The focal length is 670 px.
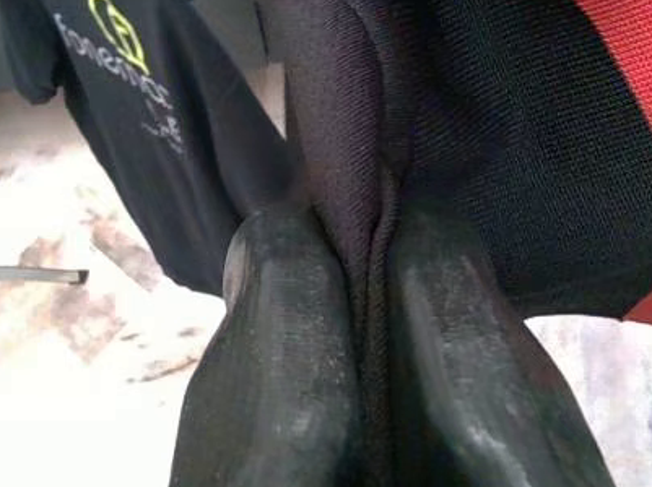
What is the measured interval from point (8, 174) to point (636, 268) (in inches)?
54.43

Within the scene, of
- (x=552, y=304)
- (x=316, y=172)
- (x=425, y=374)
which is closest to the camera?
(x=425, y=374)

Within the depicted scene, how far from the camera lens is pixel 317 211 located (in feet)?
0.264

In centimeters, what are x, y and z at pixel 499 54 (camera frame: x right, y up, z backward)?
(2.5, 2.7, -9.2)

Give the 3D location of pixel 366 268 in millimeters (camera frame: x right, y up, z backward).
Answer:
(5, -3, -75)

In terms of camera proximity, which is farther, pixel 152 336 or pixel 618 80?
pixel 152 336

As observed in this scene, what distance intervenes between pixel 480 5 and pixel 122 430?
2.962ft

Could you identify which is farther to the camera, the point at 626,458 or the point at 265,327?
the point at 626,458

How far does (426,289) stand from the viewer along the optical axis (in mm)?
67

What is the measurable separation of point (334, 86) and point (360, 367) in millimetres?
33

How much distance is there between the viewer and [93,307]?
1.040m

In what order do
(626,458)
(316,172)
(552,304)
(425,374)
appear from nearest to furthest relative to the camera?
(425,374), (316,172), (552,304), (626,458)

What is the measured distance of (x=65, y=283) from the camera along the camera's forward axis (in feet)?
3.534

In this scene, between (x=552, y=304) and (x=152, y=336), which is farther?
(x=152, y=336)

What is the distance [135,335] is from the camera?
0.995m

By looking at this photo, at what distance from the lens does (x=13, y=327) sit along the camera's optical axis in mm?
1033

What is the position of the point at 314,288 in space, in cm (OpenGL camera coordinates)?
(-0.1, -0.4, -6.7)

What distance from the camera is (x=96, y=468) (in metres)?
0.865

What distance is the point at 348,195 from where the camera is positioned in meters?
0.077

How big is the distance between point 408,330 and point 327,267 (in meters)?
0.011

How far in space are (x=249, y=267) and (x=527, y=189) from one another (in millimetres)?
50

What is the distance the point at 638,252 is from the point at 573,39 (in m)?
0.036

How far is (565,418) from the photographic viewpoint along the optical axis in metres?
0.060
